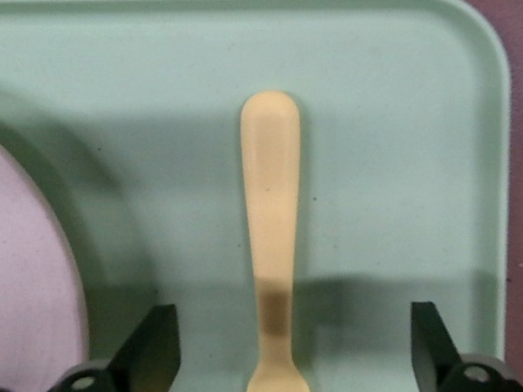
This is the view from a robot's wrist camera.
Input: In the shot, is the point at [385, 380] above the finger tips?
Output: No.
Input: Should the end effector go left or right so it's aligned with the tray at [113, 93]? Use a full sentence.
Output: To line up with the tray at [113, 93], the gripper must shift left.
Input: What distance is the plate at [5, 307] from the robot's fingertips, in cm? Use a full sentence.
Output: The plate at [5, 307] is located 11.9cm from the end effector's fingertips.
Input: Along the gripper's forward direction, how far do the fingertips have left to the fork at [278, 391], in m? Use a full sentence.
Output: The approach-axis offset between the TCP and the fork at [278, 391] is 0.014m.
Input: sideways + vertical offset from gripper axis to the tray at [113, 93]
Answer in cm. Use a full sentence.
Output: To line the gripper up with the tray at [113, 93] in its own frame, it should move 7.1cm left and 7.7cm up.
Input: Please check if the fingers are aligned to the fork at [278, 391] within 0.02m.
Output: no
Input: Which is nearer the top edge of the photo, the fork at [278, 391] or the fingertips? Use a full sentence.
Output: The fingertips are nearer the top of the photo than the fork at [278, 391].
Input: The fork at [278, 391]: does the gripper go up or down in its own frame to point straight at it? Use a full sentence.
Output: In the gripper's own frame, pointing straight at the fork at [278, 391] requires the gripper to move down.
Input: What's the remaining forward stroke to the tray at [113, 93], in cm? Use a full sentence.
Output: For the fingertips to be even with the tray at [113, 93], the arm must advance 3.0cm.
